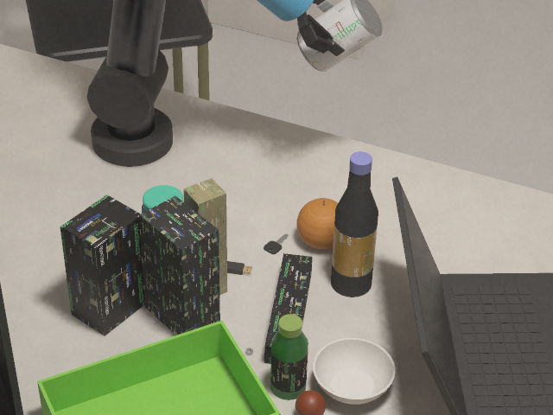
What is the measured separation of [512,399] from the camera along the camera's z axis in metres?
1.604

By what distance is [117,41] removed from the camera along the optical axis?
1.865 metres

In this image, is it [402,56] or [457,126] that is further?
[402,56]

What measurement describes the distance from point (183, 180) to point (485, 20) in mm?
2253

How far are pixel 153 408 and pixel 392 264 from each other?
0.440 meters

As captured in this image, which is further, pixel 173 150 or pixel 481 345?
pixel 173 150

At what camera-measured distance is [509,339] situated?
1687mm

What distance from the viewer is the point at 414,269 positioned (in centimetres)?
153.2

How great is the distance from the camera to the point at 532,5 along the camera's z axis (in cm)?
405.3

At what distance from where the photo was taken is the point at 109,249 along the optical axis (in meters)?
1.613

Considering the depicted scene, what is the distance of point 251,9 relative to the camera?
3.833m

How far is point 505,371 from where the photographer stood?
164.1 cm

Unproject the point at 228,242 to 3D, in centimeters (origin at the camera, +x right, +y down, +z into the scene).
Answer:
(-7.3, 5.3, 184.8)

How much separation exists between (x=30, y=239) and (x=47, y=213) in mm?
65

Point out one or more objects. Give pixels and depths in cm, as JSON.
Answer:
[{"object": "ball", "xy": [310, 403], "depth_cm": 156.1}, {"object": "laptop", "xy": [480, 330], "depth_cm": 169.8}]

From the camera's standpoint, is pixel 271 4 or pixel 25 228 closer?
pixel 271 4

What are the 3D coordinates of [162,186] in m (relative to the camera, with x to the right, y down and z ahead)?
(-0.162, -0.030, 1.734)

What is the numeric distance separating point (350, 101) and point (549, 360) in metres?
2.029
